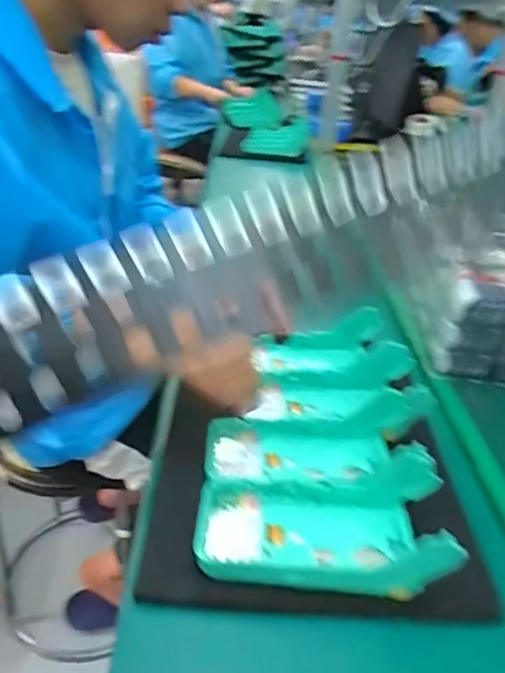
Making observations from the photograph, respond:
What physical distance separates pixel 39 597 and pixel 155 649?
0.723m

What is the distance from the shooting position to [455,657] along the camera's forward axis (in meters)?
0.542

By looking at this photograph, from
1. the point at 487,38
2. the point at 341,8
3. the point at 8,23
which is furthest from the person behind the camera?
the point at 487,38

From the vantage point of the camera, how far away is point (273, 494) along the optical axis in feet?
1.372

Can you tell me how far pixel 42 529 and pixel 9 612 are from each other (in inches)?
7.18

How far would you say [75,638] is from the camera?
43.32 inches

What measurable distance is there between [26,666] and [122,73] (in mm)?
2337

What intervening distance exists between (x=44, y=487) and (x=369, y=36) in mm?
1405

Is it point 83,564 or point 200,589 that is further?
point 83,564

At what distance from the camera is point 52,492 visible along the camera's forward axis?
33.55 inches

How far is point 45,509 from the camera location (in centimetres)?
126.1

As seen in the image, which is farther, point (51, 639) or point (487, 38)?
point (487, 38)

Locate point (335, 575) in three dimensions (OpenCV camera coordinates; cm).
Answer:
(5.5, 15.7, 35.6)

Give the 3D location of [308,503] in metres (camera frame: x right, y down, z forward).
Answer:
(0.043, 0.130, 0.418)

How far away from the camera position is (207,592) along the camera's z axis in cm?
36.4

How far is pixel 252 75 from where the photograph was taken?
2.389 meters

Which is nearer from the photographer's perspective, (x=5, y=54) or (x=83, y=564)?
(x=5, y=54)

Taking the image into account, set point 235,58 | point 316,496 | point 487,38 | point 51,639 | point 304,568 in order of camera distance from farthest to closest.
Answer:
point 487,38
point 235,58
point 51,639
point 316,496
point 304,568

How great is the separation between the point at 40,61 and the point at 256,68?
6.454 ft

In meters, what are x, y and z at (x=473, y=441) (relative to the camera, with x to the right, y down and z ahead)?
(0.230, 0.109, 0.561)

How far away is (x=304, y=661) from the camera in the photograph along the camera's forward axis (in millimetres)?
551

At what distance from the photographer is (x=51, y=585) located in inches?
44.95

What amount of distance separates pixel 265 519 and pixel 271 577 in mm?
53
